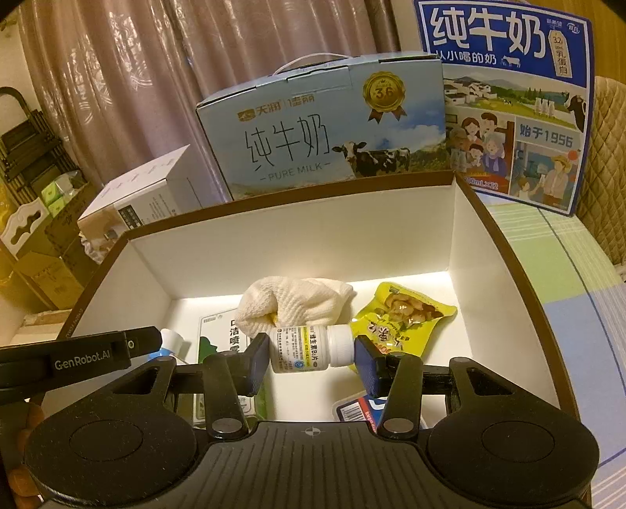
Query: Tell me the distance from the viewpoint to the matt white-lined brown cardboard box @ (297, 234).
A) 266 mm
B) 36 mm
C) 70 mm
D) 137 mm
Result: A
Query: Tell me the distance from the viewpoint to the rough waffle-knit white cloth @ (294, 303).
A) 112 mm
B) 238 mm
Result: B
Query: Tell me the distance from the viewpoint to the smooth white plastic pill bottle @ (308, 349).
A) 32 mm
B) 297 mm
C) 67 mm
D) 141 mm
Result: D
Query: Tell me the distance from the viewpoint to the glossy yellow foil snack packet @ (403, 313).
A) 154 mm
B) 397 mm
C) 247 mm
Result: C
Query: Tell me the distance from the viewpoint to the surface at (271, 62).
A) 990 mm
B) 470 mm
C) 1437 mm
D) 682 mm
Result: A
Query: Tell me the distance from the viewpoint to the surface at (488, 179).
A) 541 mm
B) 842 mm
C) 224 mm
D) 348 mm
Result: D
